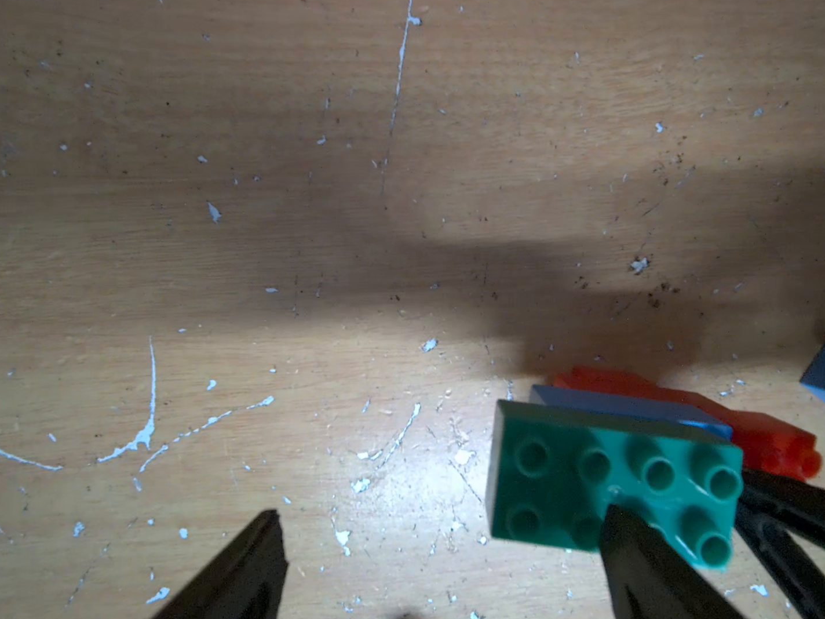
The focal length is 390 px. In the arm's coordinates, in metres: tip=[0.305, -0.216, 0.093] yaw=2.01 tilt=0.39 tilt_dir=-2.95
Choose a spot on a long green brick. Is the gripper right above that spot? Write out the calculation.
Long green brick: pixel (590, 473)
Spot straight below the gripper: (416, 406)
Offset right in the picture ~ 0.037 m
Offset up in the picture ~ 0.013 m (measured in the arm's xy plane; from this camera angle, the point appears below the landing spot)
Picture right, in the arm's axes = (cos(yaw), sin(yaw)) = (cos(2.01), sin(2.01)) = (-0.425, 0.905)
Picture up, in the arm's axes = (-sin(yaw), cos(yaw)) = (-0.905, -0.425)
Move = offset right * picture right + offset up * picture up = 0.037 * (-0.425, 0.905) + 0.013 * (-0.905, -0.425) = (-0.027, 0.028) m
Target = tip + move = (0.305, -0.216) + (-0.027, 0.028) = (0.278, -0.188) m
Distance to move = sqrt((-0.027)**2 + 0.028**2) = 0.039 m
Lined up (within 0.02 m)? 0.039 >= 0.02, so no
